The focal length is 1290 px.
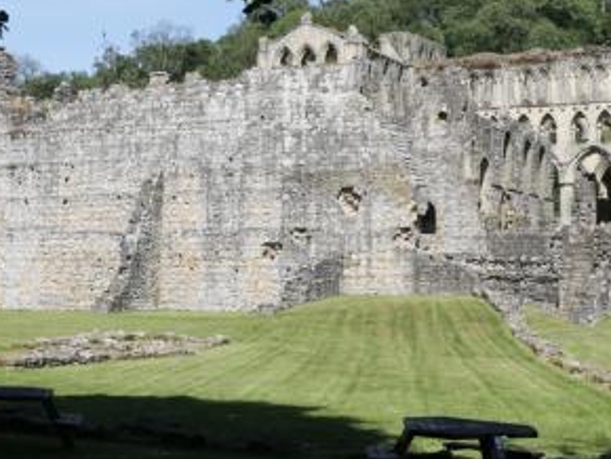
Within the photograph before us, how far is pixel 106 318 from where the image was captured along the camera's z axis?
32723 mm

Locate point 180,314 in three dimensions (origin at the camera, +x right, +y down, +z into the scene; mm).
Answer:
(-3313, 2264, 34027)

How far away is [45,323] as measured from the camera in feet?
104

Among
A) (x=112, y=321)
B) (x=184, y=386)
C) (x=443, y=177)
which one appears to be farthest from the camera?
(x=443, y=177)

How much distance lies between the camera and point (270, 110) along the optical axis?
37.7 metres

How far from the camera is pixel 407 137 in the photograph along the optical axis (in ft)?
121

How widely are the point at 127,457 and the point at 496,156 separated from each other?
127ft

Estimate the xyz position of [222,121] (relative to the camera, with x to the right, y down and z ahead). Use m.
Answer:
(-2.49, -3.25, 38.51)

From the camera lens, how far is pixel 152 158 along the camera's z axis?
39.6 m

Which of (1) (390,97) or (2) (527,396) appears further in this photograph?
(1) (390,97)

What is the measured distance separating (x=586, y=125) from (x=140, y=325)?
53958mm

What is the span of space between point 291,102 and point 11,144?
35.2ft

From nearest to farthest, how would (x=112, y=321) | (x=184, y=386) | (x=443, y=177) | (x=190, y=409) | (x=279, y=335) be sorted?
(x=190, y=409)
(x=184, y=386)
(x=279, y=335)
(x=112, y=321)
(x=443, y=177)

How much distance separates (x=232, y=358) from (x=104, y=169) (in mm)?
19247

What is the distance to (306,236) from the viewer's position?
36470 millimetres

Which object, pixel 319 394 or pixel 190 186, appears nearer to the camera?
pixel 319 394

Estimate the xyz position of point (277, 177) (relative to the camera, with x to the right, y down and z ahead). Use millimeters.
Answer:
(-827, -1493, 37338)

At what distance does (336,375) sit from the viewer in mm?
19806

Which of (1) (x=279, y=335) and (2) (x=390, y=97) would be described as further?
(2) (x=390, y=97)

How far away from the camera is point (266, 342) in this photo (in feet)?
84.0

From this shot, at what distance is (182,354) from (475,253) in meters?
14.2

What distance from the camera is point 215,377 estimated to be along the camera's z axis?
19491 millimetres

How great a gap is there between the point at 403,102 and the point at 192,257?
802 cm
